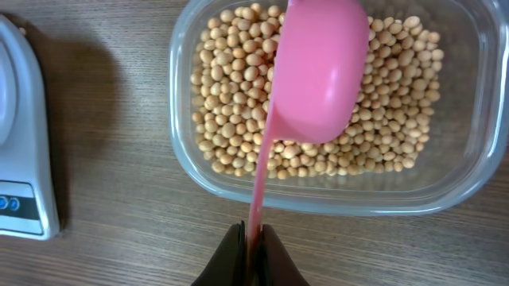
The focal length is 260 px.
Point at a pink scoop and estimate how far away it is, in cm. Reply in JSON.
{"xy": [324, 42], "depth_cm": 10.2}
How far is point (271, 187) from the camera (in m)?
0.14
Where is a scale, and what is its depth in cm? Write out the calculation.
Position in the image: (29, 217)
Opposite edges: (29, 45), (29, 237)
Size in pixels = 237 - 45 = 192 px
True size ≈ 18.3 cm
Depth = focal length × true size / size in pixels = 260 × 18.3 / 192 = 24.8 cm
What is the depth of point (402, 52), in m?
0.15
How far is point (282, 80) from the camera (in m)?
0.10
